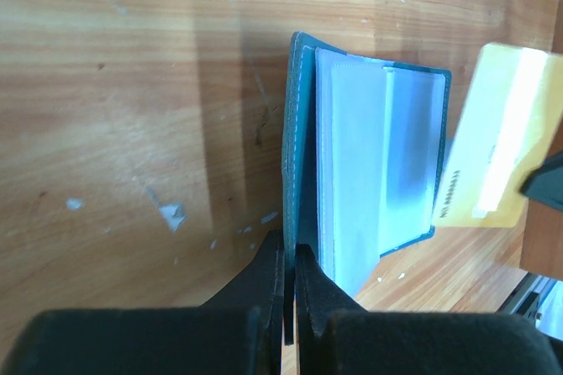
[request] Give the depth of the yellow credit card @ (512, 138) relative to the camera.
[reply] 17.2 centimeters.
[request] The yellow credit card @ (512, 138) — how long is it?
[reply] 8.6 centimeters.
